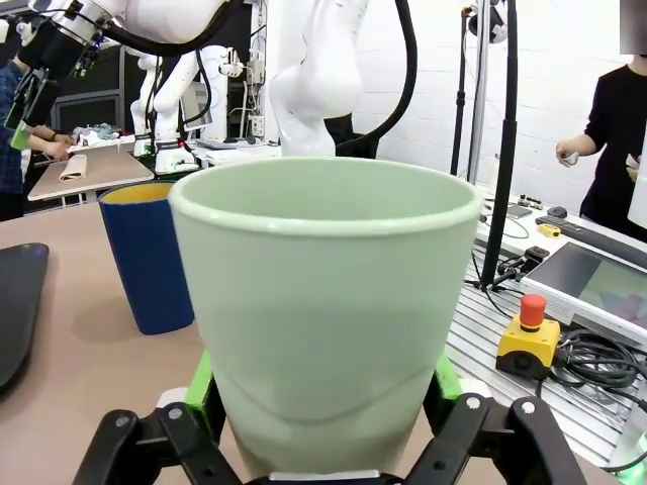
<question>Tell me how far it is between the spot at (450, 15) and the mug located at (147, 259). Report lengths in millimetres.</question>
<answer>3049 millimetres</answer>
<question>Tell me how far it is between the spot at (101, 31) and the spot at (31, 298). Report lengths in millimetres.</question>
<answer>359 millimetres</answer>
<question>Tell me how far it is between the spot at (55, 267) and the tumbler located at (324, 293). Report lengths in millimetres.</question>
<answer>473 millimetres</answer>
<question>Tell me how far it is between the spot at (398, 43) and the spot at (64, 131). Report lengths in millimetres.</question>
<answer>3931 millimetres</answer>
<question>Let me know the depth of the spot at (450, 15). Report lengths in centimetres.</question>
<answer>237.2 centimetres</answer>
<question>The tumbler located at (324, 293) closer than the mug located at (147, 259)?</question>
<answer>Yep</answer>
